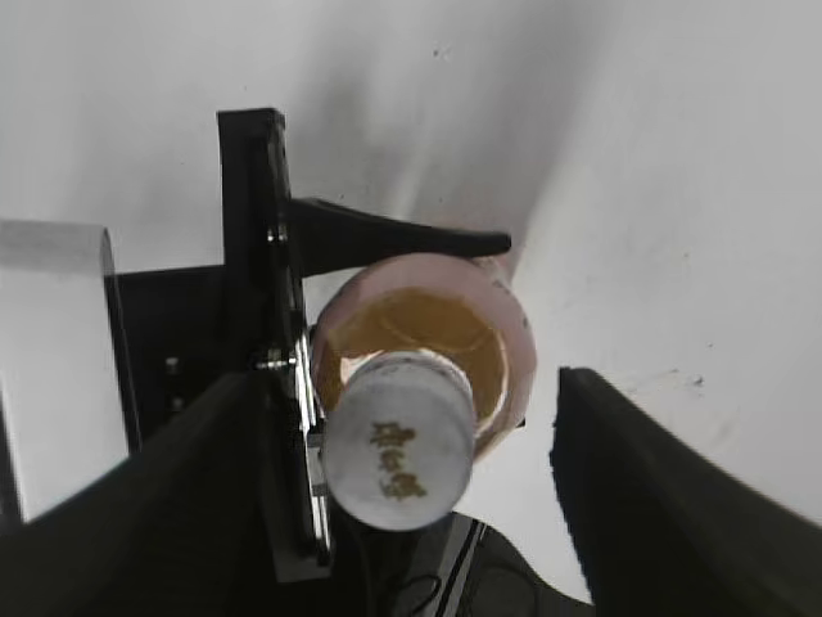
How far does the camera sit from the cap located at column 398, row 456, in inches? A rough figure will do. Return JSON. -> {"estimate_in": 4}
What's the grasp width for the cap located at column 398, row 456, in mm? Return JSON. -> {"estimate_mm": 28}
